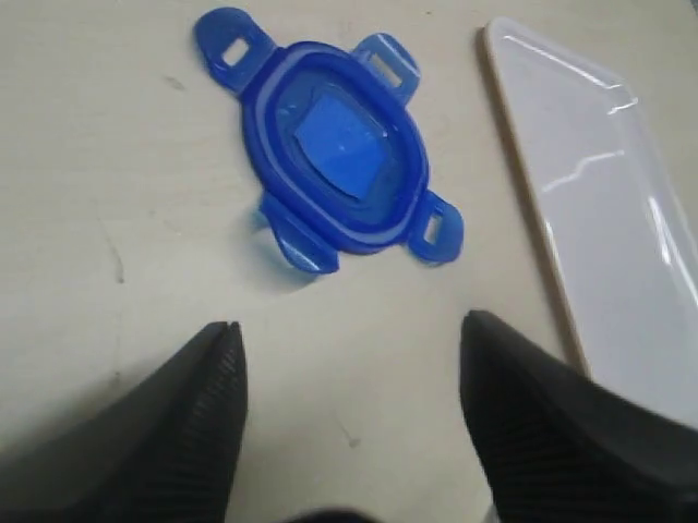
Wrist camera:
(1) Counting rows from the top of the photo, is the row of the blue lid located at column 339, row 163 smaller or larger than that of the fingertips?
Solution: The row number is smaller for the blue lid located at column 339, row 163.
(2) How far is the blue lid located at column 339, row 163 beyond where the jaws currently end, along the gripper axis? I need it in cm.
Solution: I'd say 10.3 centimeters.
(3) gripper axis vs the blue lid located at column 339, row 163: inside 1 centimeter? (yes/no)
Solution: no
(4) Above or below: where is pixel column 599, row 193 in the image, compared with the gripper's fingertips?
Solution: In the image, pixel column 599, row 193 is above the gripper's fingertips.
